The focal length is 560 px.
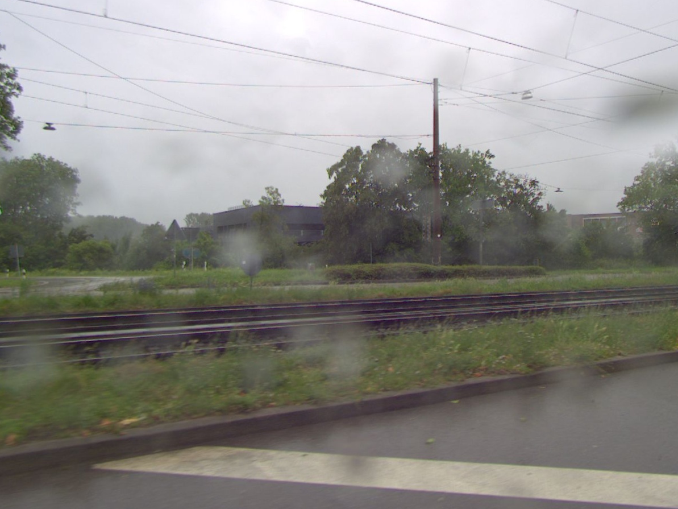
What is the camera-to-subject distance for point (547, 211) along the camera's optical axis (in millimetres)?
52694

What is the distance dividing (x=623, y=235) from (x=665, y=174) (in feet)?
24.9

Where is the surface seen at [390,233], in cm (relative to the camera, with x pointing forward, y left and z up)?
(5085, -469, 187)

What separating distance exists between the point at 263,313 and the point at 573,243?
168 feet

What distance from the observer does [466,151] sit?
50992mm

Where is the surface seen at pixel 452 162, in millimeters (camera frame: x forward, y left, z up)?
(54488, -11182, 8643)

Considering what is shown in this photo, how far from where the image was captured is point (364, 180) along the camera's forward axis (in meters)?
53.7

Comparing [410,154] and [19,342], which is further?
[410,154]

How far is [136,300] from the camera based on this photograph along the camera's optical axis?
12237 mm

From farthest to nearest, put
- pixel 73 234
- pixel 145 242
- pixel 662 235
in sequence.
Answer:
pixel 73 234
pixel 145 242
pixel 662 235

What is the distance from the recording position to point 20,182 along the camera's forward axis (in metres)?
76.4

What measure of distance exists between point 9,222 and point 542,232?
68.3 m

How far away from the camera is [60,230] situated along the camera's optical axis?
77479 millimetres

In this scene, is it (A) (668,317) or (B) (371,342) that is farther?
(A) (668,317)

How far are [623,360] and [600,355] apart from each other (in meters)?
0.31

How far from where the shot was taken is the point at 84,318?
10824mm

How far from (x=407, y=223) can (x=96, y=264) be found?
35272 millimetres

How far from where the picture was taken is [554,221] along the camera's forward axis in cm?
5128

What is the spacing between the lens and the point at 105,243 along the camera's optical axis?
70995mm

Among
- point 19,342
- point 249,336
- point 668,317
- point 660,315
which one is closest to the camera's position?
point 249,336

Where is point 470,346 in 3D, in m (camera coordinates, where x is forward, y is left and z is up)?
(6.57, -1.56, -1.04)

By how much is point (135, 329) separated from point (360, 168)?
40831mm

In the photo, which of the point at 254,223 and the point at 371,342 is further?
the point at 254,223
